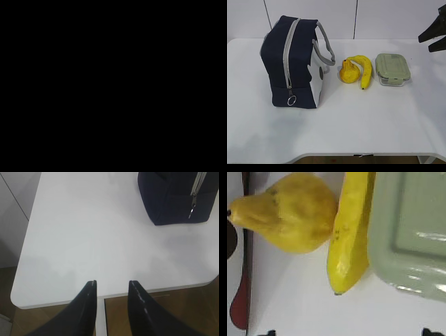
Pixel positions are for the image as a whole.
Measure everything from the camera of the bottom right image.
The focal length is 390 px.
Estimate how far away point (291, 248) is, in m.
0.338
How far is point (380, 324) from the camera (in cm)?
33.5
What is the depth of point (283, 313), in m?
0.411
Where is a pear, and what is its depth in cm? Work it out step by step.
Position in the image: (288, 210)
Edge pixels: (272, 185), (303, 252)
Size in the image = √((303 - 272)² + (252 - 185)²) = 74 px
True size ≈ 6.2 cm
Depth = focal length · true size / size in the image = 390 · 6.2 / 74 = 32.7 cm
